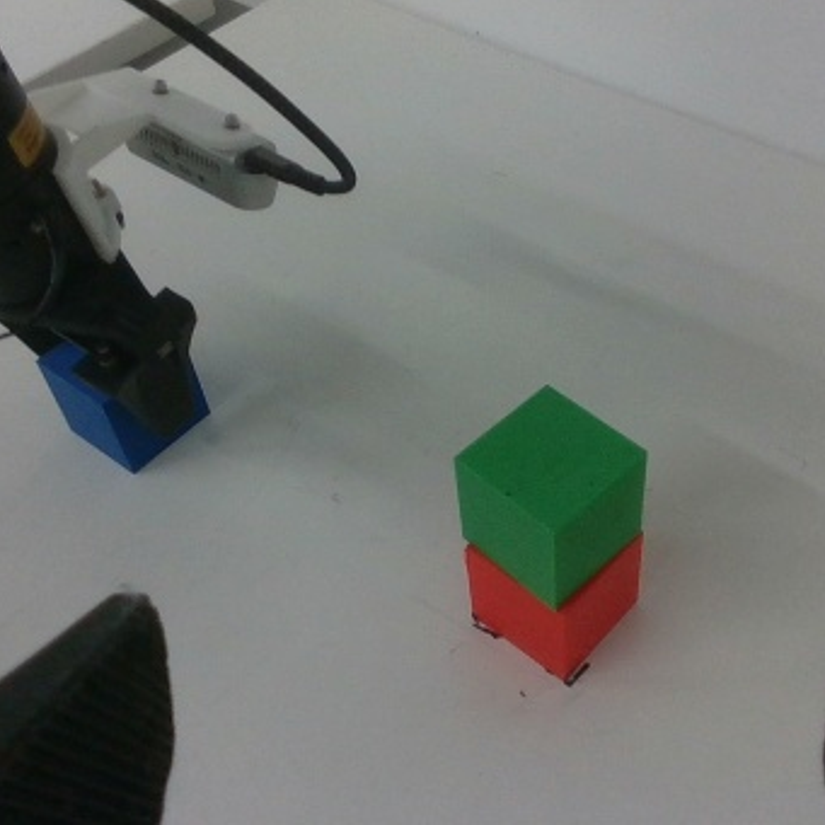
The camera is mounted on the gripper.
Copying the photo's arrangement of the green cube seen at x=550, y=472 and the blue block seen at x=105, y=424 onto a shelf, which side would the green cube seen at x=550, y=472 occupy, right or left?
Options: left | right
right
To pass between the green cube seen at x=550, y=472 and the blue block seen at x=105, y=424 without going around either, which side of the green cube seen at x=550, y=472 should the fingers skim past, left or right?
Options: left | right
left
